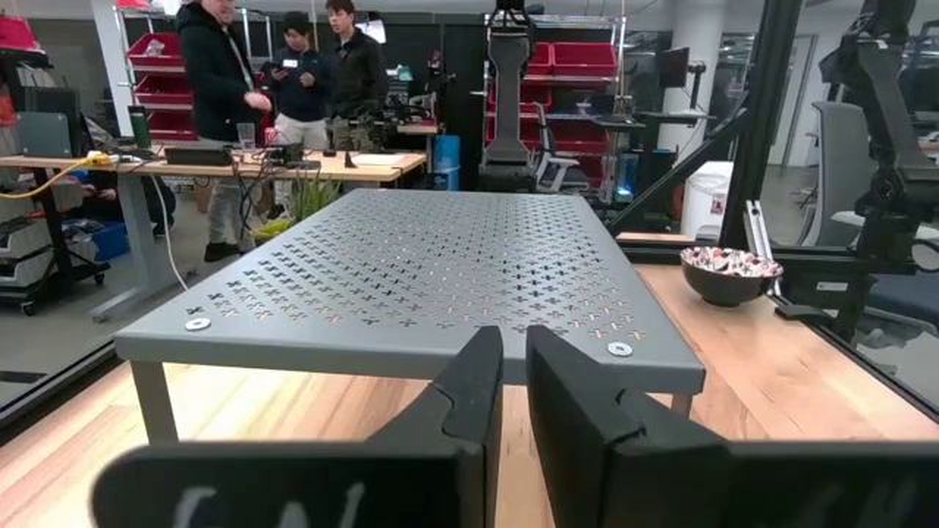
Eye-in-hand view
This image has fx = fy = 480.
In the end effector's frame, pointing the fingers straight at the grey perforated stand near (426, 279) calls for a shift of 35 millimeters left and 35 millimeters down.
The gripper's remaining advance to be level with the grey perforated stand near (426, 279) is 135 millimeters.
